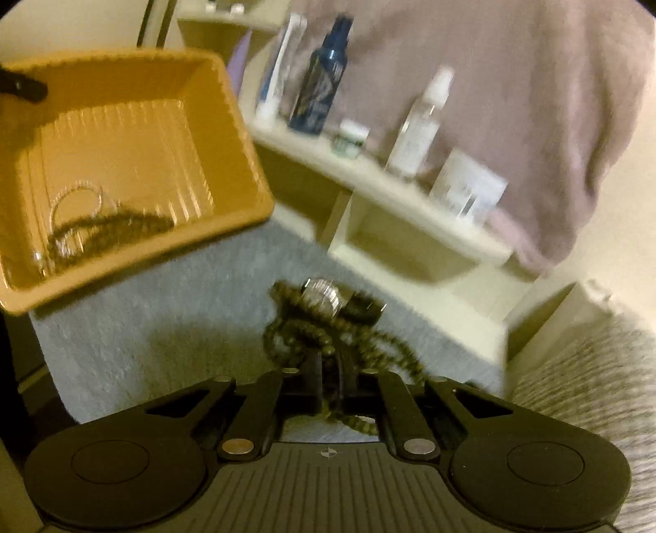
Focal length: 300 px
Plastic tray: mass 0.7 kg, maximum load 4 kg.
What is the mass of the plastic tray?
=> 0.7 kg
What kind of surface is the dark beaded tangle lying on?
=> It is lying on a flat grey surface that looks like fabric or felt.
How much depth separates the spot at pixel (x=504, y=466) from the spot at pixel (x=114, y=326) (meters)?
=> 0.135
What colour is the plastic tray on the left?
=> The plastic tray is yellow-orange.
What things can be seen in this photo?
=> There is a tray with jewellery in it, a dark beaded tangle with a watch-like piece, a shelf with bottles, a tube and a small jar, a hanging cloth, some patterned fabric and a black gripper.
